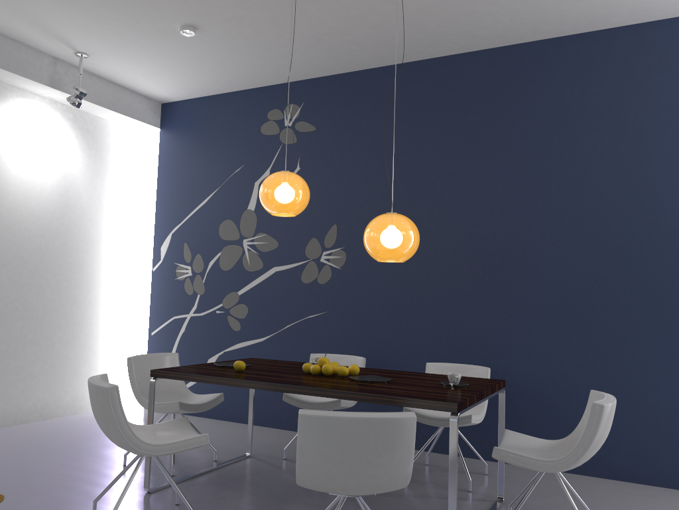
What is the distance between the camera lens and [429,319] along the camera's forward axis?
5.16 metres

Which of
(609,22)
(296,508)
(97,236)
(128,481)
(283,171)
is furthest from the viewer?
(97,236)

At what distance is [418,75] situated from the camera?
17.7 feet

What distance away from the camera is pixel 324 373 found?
3.77 m

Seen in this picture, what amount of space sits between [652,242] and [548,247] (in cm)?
75

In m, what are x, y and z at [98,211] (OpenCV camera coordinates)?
(-2.64, -0.47, 6.43)

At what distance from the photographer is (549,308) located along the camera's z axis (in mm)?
4714

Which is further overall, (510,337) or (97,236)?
(97,236)

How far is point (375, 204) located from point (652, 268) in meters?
2.36

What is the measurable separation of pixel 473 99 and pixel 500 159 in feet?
1.97

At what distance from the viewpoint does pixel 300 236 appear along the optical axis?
5.84 meters

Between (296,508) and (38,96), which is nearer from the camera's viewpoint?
(296,508)

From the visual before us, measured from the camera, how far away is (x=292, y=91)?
604 centimetres

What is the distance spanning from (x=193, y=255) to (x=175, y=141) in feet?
4.46

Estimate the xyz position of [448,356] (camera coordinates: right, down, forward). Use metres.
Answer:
(0.94, 0.87, 5.05)

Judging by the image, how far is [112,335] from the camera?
6585 mm

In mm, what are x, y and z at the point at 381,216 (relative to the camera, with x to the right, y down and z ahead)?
(263, -243, 3680)

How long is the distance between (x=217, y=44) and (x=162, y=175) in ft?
6.72

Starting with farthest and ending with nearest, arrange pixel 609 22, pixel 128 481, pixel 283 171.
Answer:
pixel 609 22, pixel 283 171, pixel 128 481

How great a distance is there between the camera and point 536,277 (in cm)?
478

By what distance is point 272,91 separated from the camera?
6151 mm

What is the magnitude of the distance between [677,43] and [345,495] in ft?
13.5

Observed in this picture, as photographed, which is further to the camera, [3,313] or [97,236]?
[97,236]
